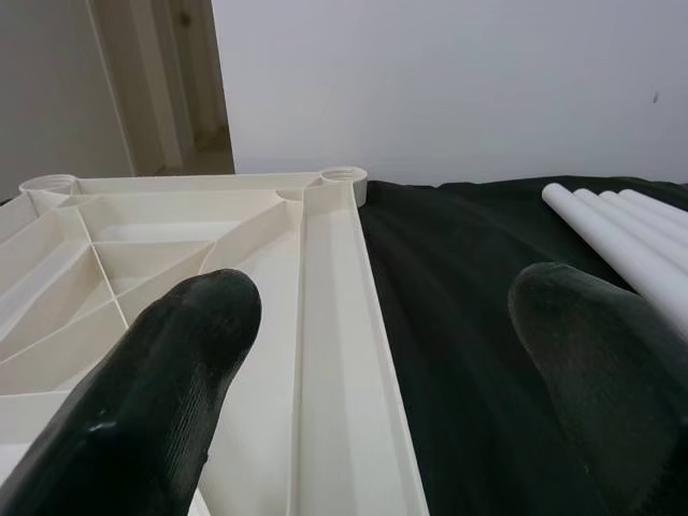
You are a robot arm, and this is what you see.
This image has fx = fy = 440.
Operator: What's the range from the camera to point (40, 245)?
Robot: 14.3 in
Operator: Is it more than 8.5 in from the camera to point (471, 228)? Reply YES or NO.
Robot: YES
Operator: Range to point (352, 343)?
Robot: 9.8 in
Operator: At what distance from the camera does point (649, 125) appear?
Robot: 21.7 in
